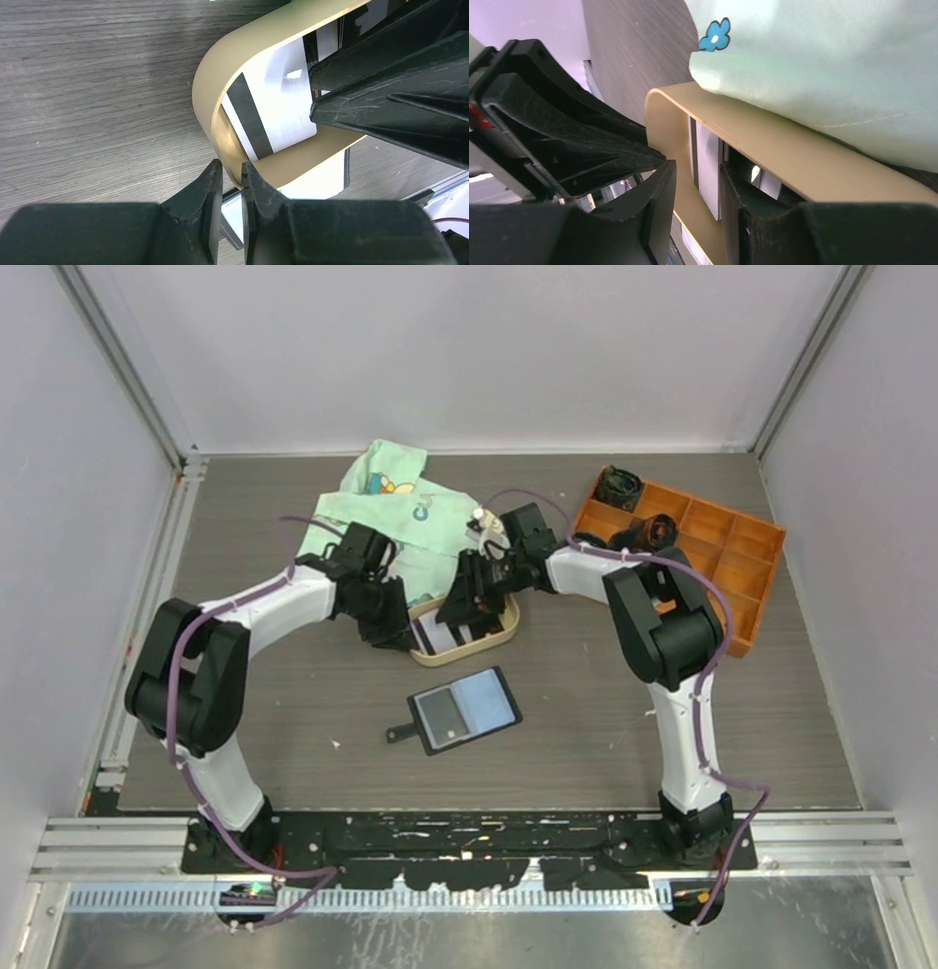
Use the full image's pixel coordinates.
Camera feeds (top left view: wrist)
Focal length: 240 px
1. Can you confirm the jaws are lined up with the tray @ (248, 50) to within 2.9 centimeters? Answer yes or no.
no
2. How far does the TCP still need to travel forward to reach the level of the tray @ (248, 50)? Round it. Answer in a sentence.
Along the gripper's pointing direction, the tray @ (248, 50) lies ahead of the fingertips by 0.01 meters.
